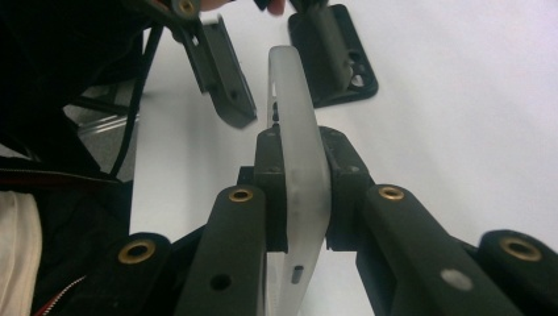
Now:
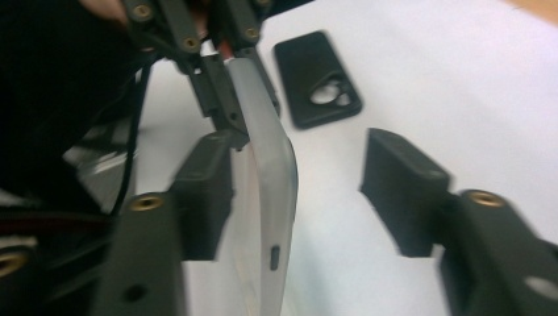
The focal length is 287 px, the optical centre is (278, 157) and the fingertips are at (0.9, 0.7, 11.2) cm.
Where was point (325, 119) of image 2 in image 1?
[336, 99]
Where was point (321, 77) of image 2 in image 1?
[337, 54]
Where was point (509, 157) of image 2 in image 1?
[526, 156]
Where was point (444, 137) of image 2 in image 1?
[459, 130]
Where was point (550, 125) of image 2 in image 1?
out of view
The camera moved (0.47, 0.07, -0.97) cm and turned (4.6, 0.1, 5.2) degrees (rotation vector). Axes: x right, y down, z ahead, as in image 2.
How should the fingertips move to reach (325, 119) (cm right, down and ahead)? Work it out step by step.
In image 1: (336, 99)
Lens distortion: small
Corrected for the turn = (336, 99) rotated by (-4.6, -0.1, -5.2) degrees = (330, 118)
Disparity in x = 330 - 325 = 5 px, too small to triangulate
Depth by eye: about 30.1 cm
Right of the camera = (x - centre x) * depth / focal length = (325 - 278) * 30.1 / 287 = 4.9 cm
Down from the camera = (y - centre y) * depth / focal length = (119 - 157) * 30.1 / 287 = -4.0 cm
Offset = (right, down, depth) - fingertips = (4.9, -4.0, 30.1) - (0.9, 0.7, 11.2) = (4.0, -4.7, 18.9) cm
Between the fingers? no
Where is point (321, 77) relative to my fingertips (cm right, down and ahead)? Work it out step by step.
In image 1: (337, 54)
Lens distortion: small
Corrected for the turn = (337, 54) rotated by (-4.6, -0.1, -5.2) degrees = (327, 75)
Disparity in x = 327 - 321 = 6 px, too small to triangulate
Depth by eye: about 33.4 cm
Right of the camera = (x - centre x) * depth / focal length = (321 - 278) * 33.4 / 287 = 5.0 cm
Down from the camera = (y - centre y) * depth / focal length = (77 - 157) * 33.4 / 287 = -9.3 cm
Offset = (right, down, depth) - fingertips = (5.0, -9.3, 33.4) - (0.9, 0.7, 11.2) = (4.1, -10.0, 22.2) cm
Between the fingers? no
